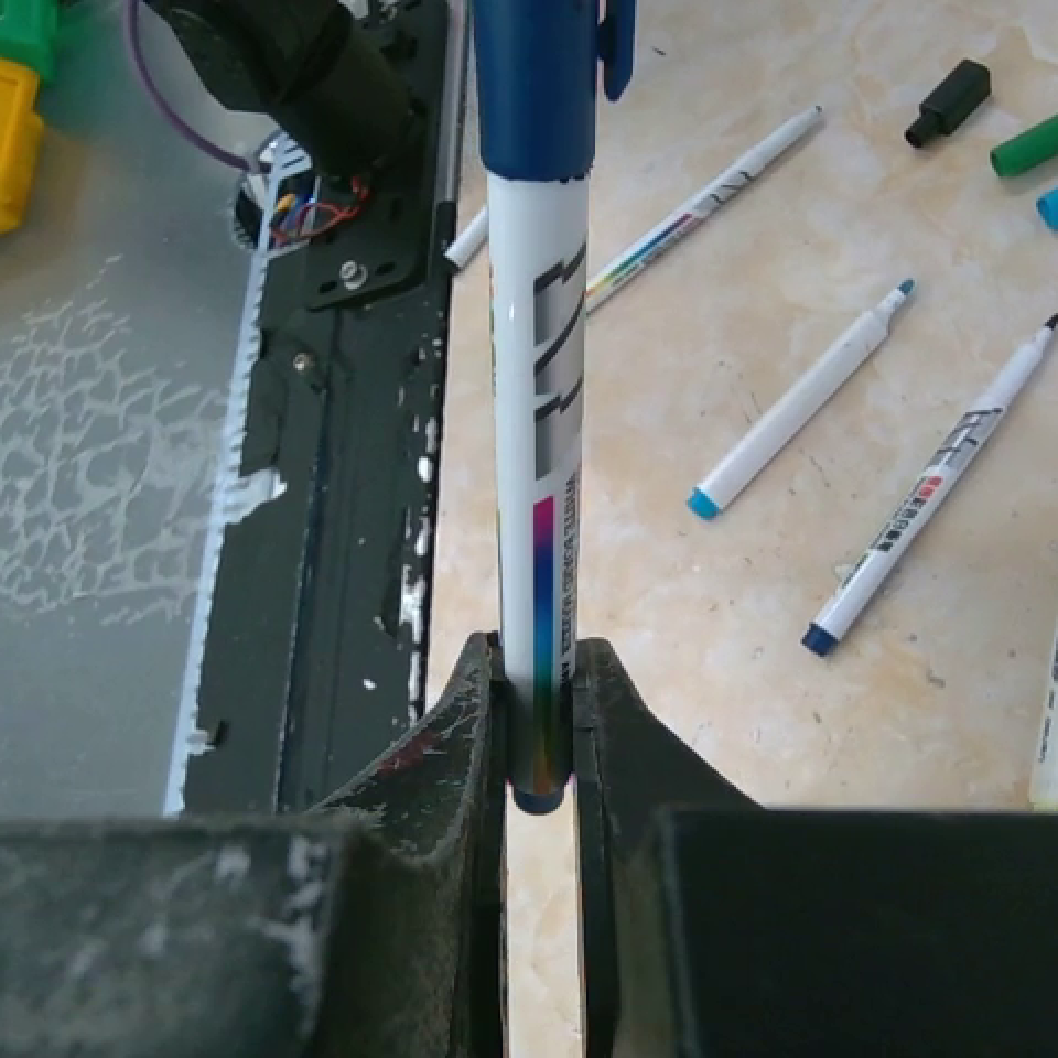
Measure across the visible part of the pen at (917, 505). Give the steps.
Real span ≈ 13.5 cm
Edge pixels: (811, 651), (1056, 316)
Span in pixels = √((1056 − 811)² + (651 − 316)²) = 415 px
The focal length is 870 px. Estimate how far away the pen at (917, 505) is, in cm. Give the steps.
Depth = focal length × real span ÷ span in pixels = 870 × 13.5 ÷ 415 = 28.3 cm
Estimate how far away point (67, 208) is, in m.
0.594
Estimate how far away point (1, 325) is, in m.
0.578
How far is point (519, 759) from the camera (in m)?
0.092
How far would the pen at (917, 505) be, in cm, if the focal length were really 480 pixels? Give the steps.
Depth = focal length × real span ÷ span in pixels = 480 × 13.5 ÷ 415 = 15.6 cm
